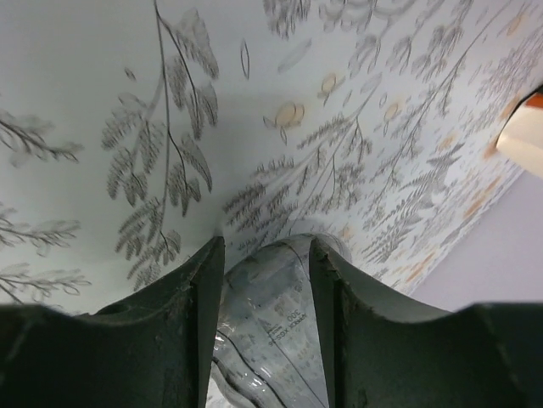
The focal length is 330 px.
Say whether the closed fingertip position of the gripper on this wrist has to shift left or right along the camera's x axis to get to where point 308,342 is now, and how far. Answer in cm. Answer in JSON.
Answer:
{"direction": "right", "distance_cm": 2.1}

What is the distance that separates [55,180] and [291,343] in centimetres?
12.2

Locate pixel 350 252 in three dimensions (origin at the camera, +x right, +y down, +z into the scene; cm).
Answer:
(6.7, 3.9, 27.4)

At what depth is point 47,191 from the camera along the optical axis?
0.09 metres

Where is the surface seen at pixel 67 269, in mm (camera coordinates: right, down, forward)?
(-68, 22, 110)

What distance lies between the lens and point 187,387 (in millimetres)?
82

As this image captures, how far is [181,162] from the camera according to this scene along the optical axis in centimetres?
10.9

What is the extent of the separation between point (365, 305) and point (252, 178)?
76 mm

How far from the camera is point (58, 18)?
66mm

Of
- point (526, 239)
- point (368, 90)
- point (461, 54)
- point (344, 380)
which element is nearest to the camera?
point (344, 380)

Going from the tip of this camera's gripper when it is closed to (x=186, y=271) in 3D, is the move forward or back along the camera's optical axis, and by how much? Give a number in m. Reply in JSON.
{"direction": "back", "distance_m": 0.047}

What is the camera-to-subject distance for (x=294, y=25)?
0.10 meters

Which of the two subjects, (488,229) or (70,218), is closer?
(70,218)

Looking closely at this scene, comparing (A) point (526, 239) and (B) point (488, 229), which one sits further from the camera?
(B) point (488, 229)

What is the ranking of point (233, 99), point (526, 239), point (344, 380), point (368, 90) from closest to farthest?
point (344, 380) < point (233, 99) < point (368, 90) < point (526, 239)

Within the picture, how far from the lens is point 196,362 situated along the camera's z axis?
0.294ft

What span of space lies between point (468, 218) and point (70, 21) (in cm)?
54.4

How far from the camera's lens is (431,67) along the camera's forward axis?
158 millimetres

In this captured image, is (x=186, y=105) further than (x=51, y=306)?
No

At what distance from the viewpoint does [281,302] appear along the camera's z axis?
161 millimetres

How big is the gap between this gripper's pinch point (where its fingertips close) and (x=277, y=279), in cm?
2.4

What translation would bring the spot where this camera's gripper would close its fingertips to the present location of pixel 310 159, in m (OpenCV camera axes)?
(0.021, -0.038, 0.001)

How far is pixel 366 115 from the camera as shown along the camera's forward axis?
152 mm

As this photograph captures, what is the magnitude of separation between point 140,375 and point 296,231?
138 mm

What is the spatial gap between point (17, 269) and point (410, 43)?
0.16m

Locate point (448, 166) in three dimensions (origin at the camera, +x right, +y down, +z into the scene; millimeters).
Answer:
(147, -32, 273)

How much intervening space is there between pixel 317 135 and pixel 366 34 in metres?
0.04
